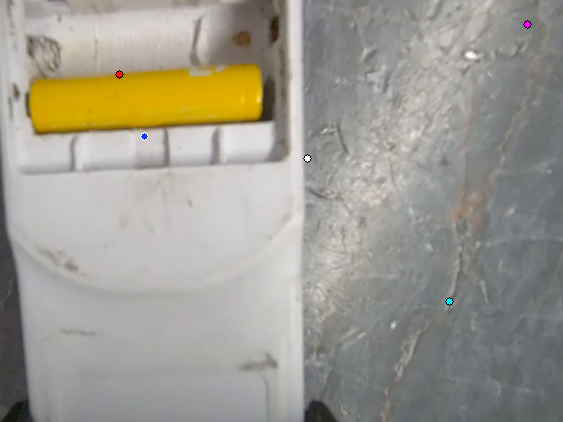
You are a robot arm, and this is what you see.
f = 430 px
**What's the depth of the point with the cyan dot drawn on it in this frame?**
0.139 m

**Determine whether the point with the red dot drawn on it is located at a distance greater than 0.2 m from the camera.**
No

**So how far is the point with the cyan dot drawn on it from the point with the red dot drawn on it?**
0.108 m

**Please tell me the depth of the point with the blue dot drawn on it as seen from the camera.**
0.075 m

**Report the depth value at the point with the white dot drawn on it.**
0.117 m

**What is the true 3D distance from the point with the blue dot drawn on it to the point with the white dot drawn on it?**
0.052 m

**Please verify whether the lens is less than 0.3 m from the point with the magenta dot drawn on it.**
Yes

